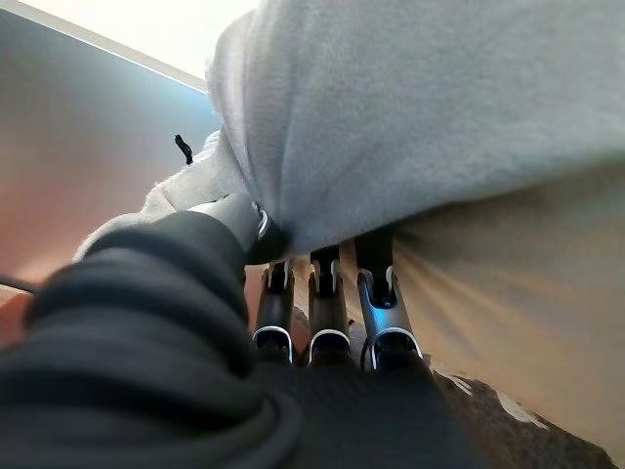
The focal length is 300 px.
How far from the camera would you say the cushion cloth at (439, 107) is?
a) 8.7 centimetres
b) 17.8 centimetres
c) 2.1 centimetres
d) 4.2 centimetres
a) 8.7 centimetres
Kindly provide the distance between the point at (394, 37) and the cushion cloth at (439, 107).
a) 1.3 centimetres
b) 0.4 centimetres
c) 2.4 centimetres
d) 0.8 centimetres
c) 2.4 centimetres
Range to the point at (394, 87)?
a) 26.1 centimetres
b) 9.0 centimetres
c) 15.3 centimetres
b) 9.0 centimetres
The point at (18, 150) and the point at (448, 233): distance?
a) 119.4 centimetres
b) 253.4 centimetres
a) 119.4 centimetres
depth of the point at (448, 233)
a) 6.8 centimetres
b) 4.3 centimetres
c) 10.7 centimetres
c) 10.7 centimetres
